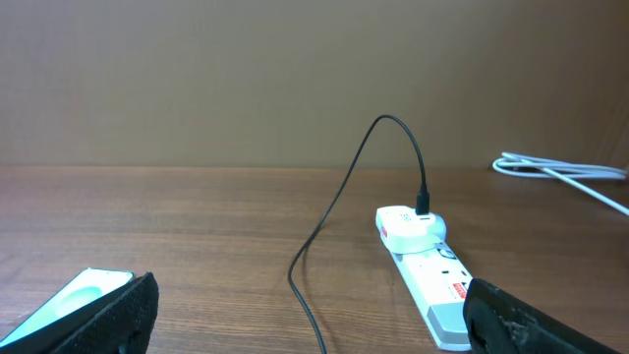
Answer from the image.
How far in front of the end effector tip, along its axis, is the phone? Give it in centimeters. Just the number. 19.7
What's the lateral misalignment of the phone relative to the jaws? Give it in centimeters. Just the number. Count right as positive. -24.3
